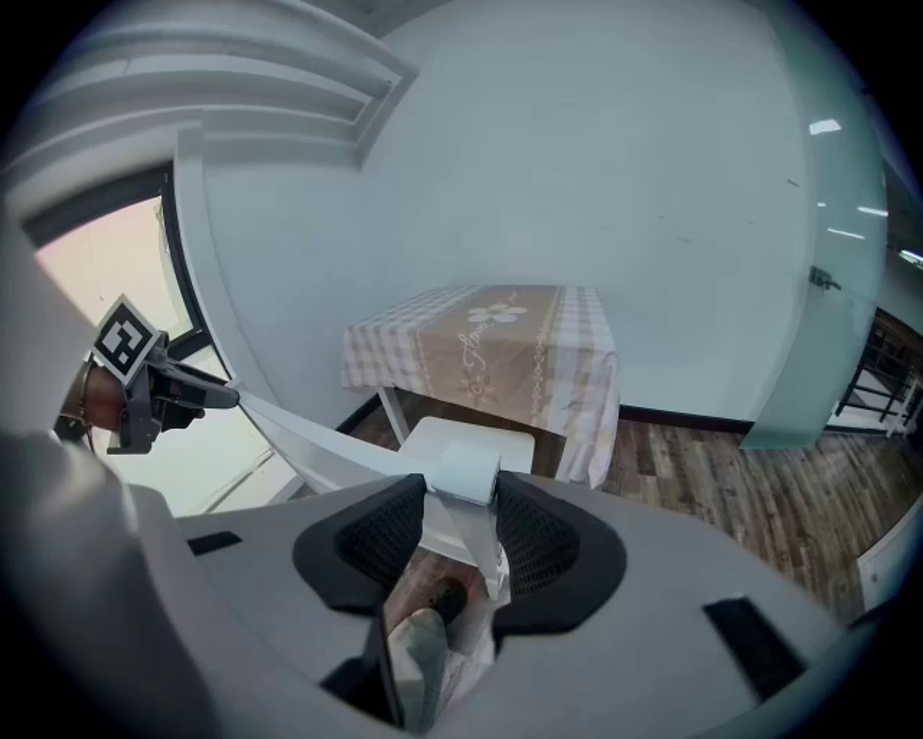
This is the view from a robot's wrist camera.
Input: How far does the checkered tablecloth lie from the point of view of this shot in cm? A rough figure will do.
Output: Looks like 43 cm.
